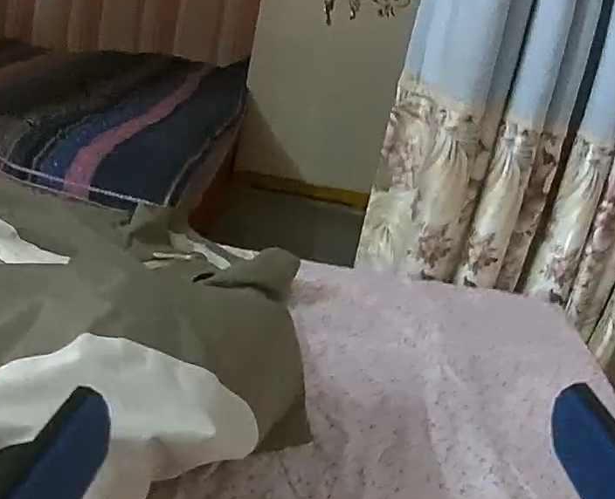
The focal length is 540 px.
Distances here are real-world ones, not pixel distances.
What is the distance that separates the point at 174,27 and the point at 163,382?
3.30 metres

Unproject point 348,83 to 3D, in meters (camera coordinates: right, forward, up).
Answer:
(0.207, 2.630, 0.841)

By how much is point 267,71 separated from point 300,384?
2.49 metres

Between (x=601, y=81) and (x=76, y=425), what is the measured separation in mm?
666

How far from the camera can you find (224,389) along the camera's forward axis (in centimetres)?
23.8

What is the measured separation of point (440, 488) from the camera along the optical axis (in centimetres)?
36.8

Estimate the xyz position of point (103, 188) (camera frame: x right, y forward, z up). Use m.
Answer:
(-0.581, 1.450, 0.169)

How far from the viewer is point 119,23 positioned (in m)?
3.08

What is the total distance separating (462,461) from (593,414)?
337mm

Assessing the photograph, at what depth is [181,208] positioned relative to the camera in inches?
62.99

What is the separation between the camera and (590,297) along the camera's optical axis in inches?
26.59

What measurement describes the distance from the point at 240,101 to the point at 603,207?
6.808 feet

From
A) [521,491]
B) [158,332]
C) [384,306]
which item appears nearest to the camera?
[158,332]

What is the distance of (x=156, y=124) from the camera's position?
182.6cm

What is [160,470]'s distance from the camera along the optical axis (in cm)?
19.9

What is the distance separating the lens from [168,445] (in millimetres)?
197

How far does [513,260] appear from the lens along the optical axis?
0.68m

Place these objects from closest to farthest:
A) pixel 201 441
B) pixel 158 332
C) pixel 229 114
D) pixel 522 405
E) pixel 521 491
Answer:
1. pixel 201 441
2. pixel 158 332
3. pixel 521 491
4. pixel 522 405
5. pixel 229 114

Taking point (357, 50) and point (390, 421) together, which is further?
point (357, 50)

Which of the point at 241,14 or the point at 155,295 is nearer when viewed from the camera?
the point at 155,295

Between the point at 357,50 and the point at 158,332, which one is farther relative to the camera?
the point at 357,50

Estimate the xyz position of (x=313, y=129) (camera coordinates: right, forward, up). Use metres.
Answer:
(0.028, 2.751, 0.623)

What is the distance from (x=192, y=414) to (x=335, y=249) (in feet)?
7.37
